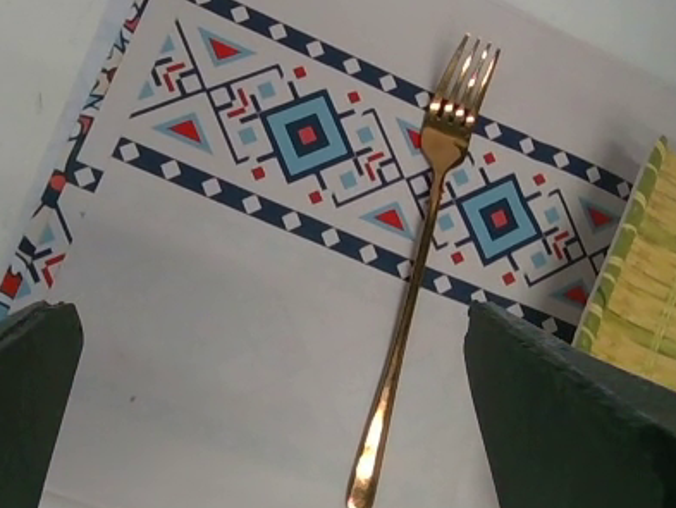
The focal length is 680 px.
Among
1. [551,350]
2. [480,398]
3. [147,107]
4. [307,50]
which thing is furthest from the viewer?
[307,50]

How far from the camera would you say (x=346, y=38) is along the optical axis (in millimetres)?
308

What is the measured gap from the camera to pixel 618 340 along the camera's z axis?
0.309 metres

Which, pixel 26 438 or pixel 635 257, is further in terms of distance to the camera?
pixel 635 257

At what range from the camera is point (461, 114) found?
314mm

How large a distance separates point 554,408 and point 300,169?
0.663ft

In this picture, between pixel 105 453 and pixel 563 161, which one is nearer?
pixel 105 453

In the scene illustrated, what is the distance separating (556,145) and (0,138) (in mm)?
252

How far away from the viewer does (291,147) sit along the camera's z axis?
0.293m

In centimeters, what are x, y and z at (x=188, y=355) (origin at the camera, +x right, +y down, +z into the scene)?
(-6.0, 4.1, 26.8)

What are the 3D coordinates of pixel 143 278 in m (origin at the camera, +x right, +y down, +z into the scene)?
(-0.078, 0.010, 0.266)

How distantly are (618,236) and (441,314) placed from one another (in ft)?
0.265

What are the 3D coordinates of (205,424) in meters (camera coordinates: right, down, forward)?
(-0.053, 0.068, 0.267)

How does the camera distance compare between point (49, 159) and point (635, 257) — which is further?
point (635, 257)

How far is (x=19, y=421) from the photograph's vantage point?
0.114m

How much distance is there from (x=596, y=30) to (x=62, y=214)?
27.6 cm

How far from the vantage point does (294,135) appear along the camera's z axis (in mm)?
294

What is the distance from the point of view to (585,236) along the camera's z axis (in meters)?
0.333

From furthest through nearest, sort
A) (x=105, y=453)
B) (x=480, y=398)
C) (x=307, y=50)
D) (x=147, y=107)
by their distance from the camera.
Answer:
(x=307, y=50), (x=147, y=107), (x=105, y=453), (x=480, y=398)

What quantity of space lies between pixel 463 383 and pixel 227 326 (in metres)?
0.107

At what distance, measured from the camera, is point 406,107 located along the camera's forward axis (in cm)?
31.3

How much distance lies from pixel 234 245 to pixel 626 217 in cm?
16.8

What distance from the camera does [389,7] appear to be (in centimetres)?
31.8
